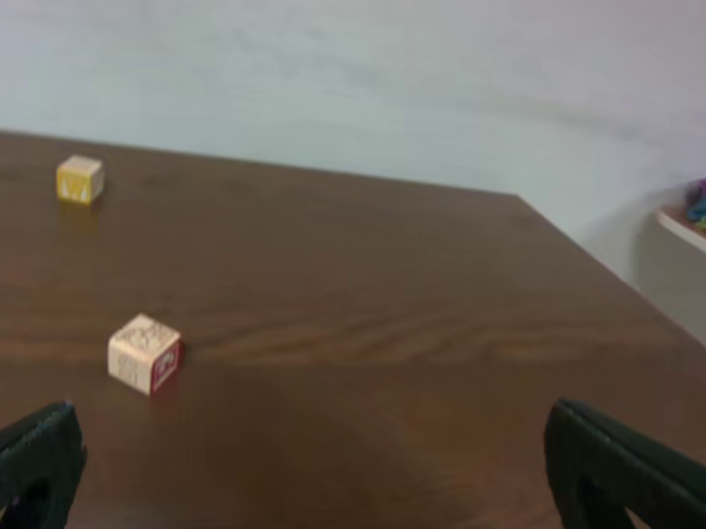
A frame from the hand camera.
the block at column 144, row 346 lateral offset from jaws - left 94mm
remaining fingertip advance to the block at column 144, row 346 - 157mm
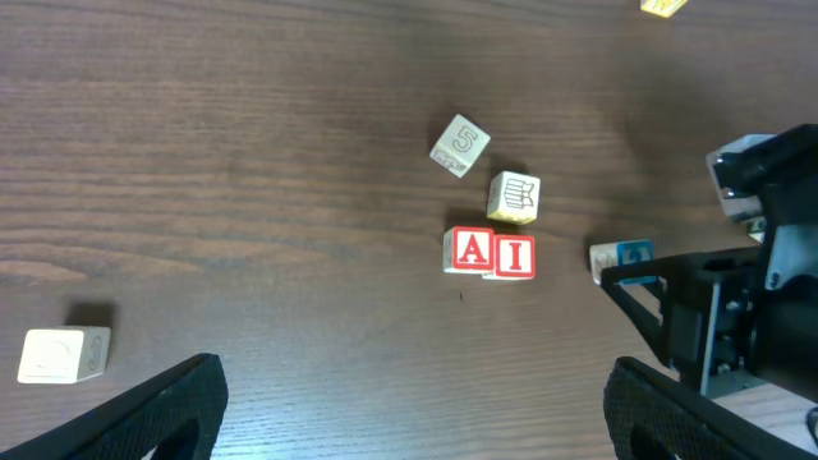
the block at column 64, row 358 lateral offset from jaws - left 202mm
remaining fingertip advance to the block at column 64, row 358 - 110mm
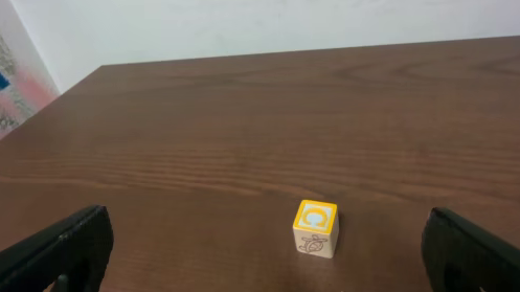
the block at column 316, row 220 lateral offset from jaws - right 41mm
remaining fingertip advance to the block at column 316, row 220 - 125mm
